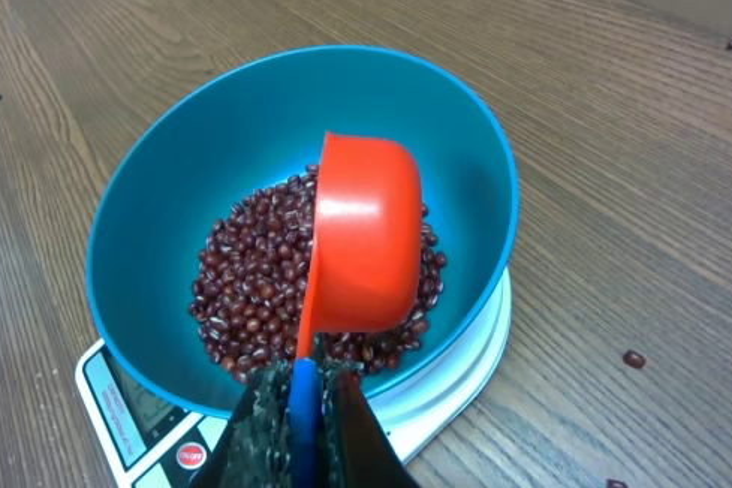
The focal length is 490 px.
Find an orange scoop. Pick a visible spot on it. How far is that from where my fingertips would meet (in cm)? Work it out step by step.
Where the fingertips would meet: pixel (318, 394), depth ≈ 9.5 cm
Orange scoop: pixel (368, 213), depth ≈ 13.4 cm
Ahead = object depth - fingertip depth = 13.4 - 9.5 = 3.9 cm
Right of the fingertips ≈ 1.4 cm
Down from the fingertips ≈ -3.6 cm
Total distance = sqrt(ahead^2 + right^2 + down^2) = sqrt(3.9^2 + 1.4^2 + (-3.6)^2) = 5.5 cm
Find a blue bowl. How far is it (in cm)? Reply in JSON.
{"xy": [238, 136], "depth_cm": 25.3}
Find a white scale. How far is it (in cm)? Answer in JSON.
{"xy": [159, 437], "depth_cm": 23.2}
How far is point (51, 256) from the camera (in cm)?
33.9
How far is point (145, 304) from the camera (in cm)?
20.7
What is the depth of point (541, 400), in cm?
21.9
